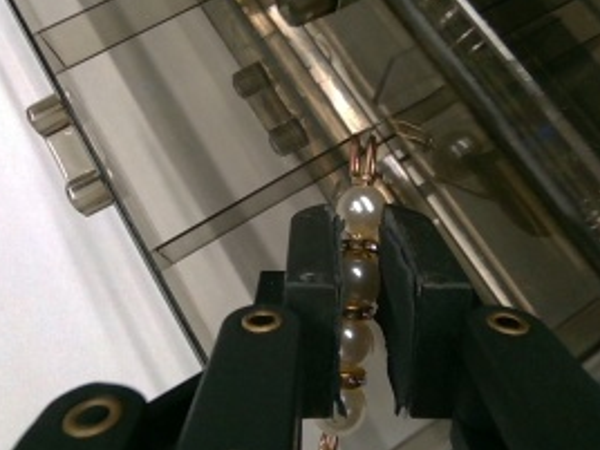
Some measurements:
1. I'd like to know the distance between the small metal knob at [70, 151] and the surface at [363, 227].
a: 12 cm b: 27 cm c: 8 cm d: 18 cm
c
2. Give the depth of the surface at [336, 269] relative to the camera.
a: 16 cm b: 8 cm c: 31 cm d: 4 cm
b
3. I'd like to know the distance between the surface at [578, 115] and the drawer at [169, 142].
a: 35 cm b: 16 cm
b
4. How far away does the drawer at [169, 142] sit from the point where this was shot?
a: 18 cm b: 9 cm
a
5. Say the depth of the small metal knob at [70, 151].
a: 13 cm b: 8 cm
a
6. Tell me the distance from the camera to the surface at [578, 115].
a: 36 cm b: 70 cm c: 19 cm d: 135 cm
c
